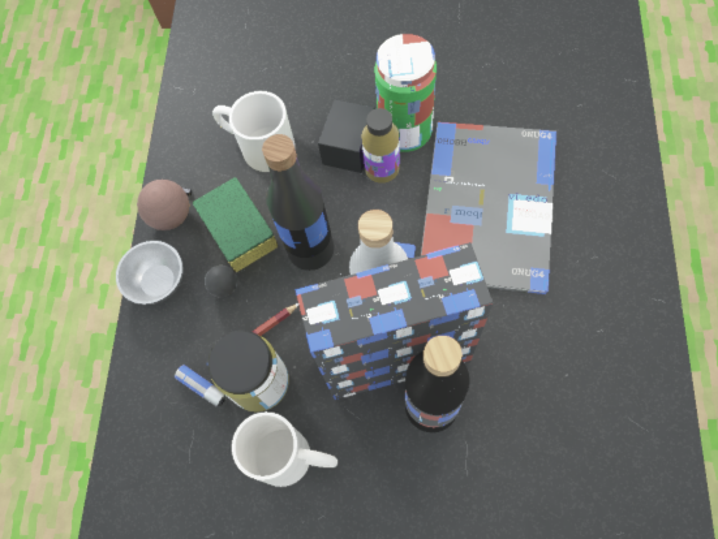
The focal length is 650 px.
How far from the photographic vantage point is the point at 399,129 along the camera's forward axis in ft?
2.672

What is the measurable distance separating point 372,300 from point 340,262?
0.250 metres

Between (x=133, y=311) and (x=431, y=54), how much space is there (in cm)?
47.5

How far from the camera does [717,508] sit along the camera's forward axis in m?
1.466

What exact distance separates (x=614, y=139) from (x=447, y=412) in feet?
1.506

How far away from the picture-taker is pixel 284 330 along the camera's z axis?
78.2 centimetres

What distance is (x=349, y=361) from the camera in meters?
0.610

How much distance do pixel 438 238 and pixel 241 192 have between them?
0.832 feet

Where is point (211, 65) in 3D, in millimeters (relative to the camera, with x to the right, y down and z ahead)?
(-214, -296, 943)

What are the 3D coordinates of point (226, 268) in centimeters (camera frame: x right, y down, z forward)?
(-16.1, -0.1, 78.1)

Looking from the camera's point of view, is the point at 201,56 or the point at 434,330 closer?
the point at 434,330

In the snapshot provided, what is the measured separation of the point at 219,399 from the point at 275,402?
0.213ft

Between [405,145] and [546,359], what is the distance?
32.2 centimetres

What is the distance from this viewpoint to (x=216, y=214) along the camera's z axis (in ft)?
2.643

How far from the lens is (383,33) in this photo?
0.944m

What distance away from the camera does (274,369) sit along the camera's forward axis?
0.677 metres

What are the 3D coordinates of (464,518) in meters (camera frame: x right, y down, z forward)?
(0.113, 0.267, 0.688)

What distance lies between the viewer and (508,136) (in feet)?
2.797

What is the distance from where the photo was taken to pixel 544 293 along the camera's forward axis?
778 millimetres
